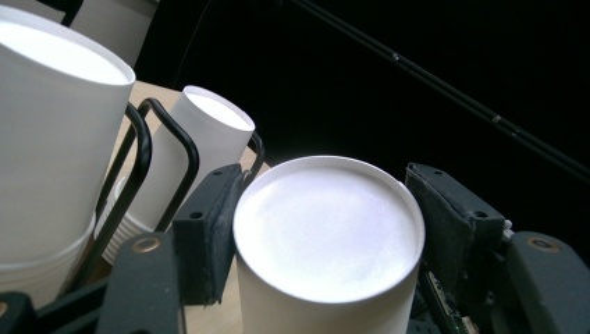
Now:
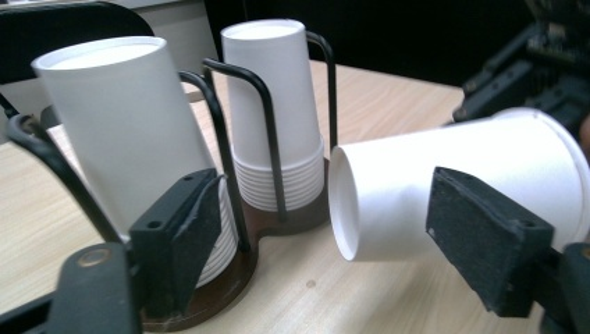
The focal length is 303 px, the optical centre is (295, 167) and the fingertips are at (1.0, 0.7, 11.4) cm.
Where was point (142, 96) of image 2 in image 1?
[80, 118]
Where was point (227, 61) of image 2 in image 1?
[172, 115]
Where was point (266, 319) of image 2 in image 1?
out of view
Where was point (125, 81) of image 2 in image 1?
[76, 97]
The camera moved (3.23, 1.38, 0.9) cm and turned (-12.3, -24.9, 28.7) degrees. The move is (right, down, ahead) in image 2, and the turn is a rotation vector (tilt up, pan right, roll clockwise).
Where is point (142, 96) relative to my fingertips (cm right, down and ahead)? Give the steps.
Match in image 1: (80, 118)
Lens distortion: small
With the camera's turn undone = (80, 118) rotated by (12.3, 24.9, -28.7) degrees = (221, 130)
Disparity in x = 221 - 142 = 79 px
Pixels from centre = 221 - 295 = -74 px
Depth = (focal length * move right - pixels from centre * move ahead) / disparity = (303 * 3.23 - (-74) * 0.9) / 79 = (978.69 - (-66.6)) / 79 = 1045.29 / 79 = 13.2 cm
Right of the camera = (x - centre x) * depth / focal length = (142 - 295) * 13.2 / 303 = -6.7 cm
Down from the camera = (y - centre y) * depth / focal length = (96 - 167) * 13.2 / 303 = -3.1 cm
From the fingertips = (right, down, depth) - fingertips = (-6.7, -3.1, 13.2) - (1.0, 0.7, 11.4) = (-7.7, -3.8, 1.8) cm
Would the fingertips close on that exact spot? no
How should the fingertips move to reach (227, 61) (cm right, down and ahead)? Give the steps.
Match in image 1: (172, 115)
Lens distortion: small
With the camera's turn undone = (172, 115) rotated by (12.3, 24.9, -28.7) degrees = (278, 86)
Disparity in x = 278 - 227 = 51 px
Pixels from centre = 278 - 295 = -17 px
Depth = (focal length * move right - pixels from centre * move ahead) / disparity = (303 * 3.23 - (-17) * 0.9) / 51 = (978.69 - (-15.3)) / 51 = 993.99 / 51 = 19.5 cm
Right of the camera = (x - centre x) * depth / focal length = (227 - 295) * 19.5 / 303 = -4.4 cm
Down from the camera = (y - centre y) * depth / focal length = (61 - 167) * 19.5 / 303 = -6.8 cm
From the fingertips = (right, down, depth) - fingertips = (-4.4, -6.8, 19.5) - (1.0, 0.7, 11.4) = (-5.4, -7.5, 8.1) cm
Would the fingertips close on that exact spot? no
